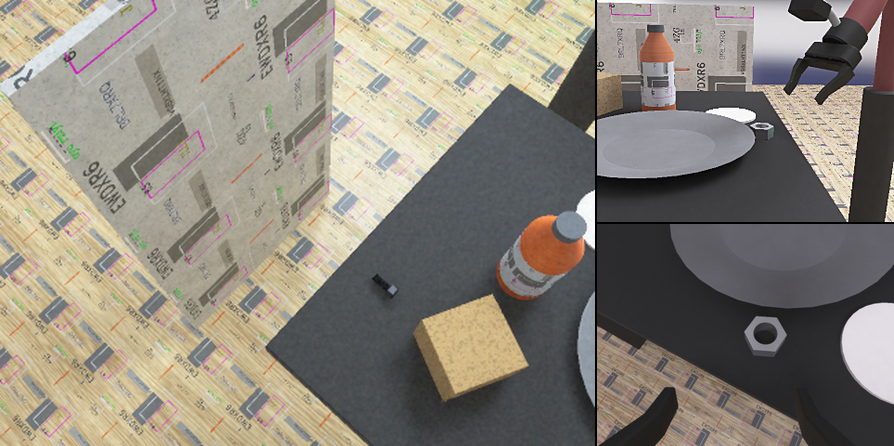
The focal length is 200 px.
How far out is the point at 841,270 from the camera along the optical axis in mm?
203

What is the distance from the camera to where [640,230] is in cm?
25.2

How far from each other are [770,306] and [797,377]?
68mm

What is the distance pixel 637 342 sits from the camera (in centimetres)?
105.6

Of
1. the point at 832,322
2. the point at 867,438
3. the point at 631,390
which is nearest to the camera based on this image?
the point at 867,438

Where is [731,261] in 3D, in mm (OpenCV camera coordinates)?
(-15, -80, 218)

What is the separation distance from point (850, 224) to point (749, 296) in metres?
0.158

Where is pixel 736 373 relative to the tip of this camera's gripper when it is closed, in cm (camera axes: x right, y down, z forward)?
(-0.2, -0.1, 6.7)

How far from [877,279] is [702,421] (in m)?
0.943

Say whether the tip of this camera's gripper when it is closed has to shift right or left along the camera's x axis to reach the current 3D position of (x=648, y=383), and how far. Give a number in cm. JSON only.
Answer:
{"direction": "left", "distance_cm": 48.6}

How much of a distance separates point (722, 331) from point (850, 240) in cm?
17.5

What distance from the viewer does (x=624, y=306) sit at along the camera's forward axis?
8.29 inches

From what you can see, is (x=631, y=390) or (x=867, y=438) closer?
(x=867, y=438)

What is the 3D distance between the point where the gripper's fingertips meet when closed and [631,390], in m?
1.093

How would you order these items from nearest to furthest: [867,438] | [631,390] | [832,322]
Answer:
1. [867,438]
2. [832,322]
3. [631,390]

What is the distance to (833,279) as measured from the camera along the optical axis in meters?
0.197

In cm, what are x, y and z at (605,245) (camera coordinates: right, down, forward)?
(-17.0, -10.9, 24.5)

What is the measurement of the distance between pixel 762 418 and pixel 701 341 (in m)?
0.848

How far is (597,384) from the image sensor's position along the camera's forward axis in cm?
103.1

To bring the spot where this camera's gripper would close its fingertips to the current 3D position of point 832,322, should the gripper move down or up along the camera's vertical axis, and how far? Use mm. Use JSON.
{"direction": "up", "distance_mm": 48}

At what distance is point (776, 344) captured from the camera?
6.70 inches

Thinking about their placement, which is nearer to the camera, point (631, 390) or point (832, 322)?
point (832, 322)

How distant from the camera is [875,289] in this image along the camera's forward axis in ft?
0.677

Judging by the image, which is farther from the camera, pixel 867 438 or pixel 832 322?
pixel 832 322

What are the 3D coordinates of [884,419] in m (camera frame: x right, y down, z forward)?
(0.111, 0.067, 0.161)

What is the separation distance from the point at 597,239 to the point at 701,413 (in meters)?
0.864

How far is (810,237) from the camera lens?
0.758 feet
